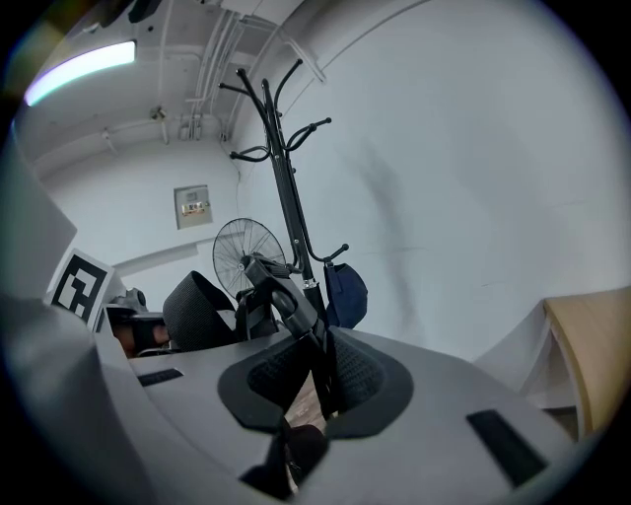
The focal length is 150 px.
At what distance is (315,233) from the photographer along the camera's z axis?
107.6cm

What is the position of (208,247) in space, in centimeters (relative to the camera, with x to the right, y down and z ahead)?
(-164.8, -9.0, 199.9)

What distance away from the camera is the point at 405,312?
67.2cm

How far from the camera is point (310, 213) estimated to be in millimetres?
1075

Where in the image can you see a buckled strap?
(282,295)

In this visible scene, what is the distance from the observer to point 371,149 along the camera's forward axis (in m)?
0.631

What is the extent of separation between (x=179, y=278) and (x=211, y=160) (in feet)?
6.576

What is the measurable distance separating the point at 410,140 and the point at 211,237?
255.6 cm

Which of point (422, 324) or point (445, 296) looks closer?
point (445, 296)

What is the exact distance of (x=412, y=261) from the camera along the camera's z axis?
2.002 ft

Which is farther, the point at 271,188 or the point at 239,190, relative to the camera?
the point at 239,190

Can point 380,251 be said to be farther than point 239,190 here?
No

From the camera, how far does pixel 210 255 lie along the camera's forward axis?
2.007m

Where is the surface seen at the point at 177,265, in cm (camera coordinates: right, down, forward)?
(-201.9, 18.7, 171.8)

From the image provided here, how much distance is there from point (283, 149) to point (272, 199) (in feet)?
3.803

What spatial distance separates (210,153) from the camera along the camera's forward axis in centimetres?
200.1

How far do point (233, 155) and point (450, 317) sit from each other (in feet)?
3.392

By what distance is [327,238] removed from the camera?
3.229ft
